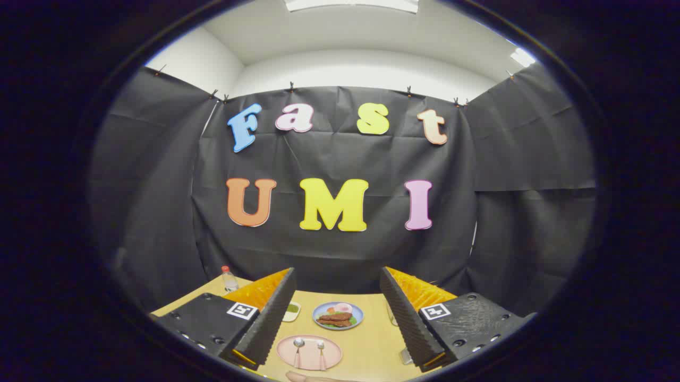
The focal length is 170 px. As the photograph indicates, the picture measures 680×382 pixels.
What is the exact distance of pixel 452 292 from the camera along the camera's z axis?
0.827 m

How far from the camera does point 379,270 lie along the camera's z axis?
34.05 inches

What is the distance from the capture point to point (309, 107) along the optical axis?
104.6cm

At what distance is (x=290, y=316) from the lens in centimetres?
49.5

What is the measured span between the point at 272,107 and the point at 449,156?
1330mm

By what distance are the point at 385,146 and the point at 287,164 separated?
61.3cm

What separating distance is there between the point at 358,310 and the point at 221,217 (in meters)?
0.973

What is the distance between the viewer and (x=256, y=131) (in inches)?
39.34

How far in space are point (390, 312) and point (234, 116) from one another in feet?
5.880

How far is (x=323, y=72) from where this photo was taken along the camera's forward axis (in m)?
1.189

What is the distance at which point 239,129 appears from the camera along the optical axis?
3.285ft

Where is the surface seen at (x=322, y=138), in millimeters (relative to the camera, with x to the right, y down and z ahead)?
(-138, -394, 990)

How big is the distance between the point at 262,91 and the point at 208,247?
5.064ft

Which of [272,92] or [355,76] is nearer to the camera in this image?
[272,92]

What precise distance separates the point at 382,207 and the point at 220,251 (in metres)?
1.080

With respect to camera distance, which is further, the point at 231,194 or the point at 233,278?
the point at 231,194

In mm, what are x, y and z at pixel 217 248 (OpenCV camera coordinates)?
(-837, 404, 830)

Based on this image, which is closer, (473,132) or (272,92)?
(473,132)

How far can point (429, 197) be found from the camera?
934mm

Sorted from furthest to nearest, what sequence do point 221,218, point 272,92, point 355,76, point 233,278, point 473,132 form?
point 355,76, point 272,92, point 473,132, point 221,218, point 233,278

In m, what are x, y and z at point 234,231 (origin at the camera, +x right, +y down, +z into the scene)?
(-0.671, 0.255, 0.857)

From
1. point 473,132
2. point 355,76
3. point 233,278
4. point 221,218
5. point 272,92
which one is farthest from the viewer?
point 355,76

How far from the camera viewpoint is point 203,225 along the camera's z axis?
2.731ft
